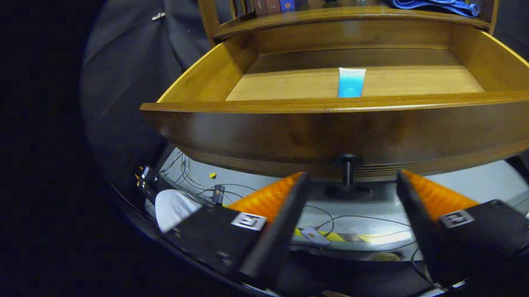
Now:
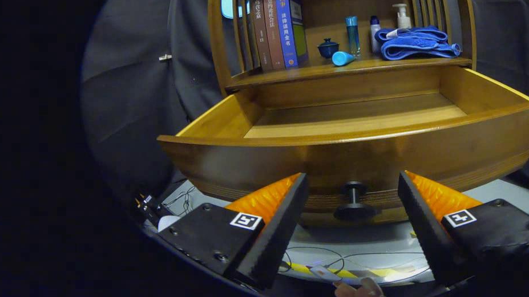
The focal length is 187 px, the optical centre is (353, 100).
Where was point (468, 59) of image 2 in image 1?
[486, 22]
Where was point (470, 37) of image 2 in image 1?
[492, 1]
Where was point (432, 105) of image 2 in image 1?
[439, 62]
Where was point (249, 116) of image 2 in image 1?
[240, 64]
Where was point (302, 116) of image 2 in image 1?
[297, 63]
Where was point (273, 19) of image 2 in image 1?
out of view
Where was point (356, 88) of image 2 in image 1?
[358, 35]
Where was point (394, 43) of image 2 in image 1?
out of view
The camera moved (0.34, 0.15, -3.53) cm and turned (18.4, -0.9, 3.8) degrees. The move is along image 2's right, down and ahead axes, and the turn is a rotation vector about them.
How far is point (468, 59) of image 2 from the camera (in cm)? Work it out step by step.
Same point in image 1: (486, 22)
Lens distortion: too large to triangulate
Depth by eye ≈ 33.7 cm
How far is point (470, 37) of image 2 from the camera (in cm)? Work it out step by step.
Same point in image 1: (492, 1)
Lens distortion: too large to triangulate
Depth by eye ≈ 30.9 cm
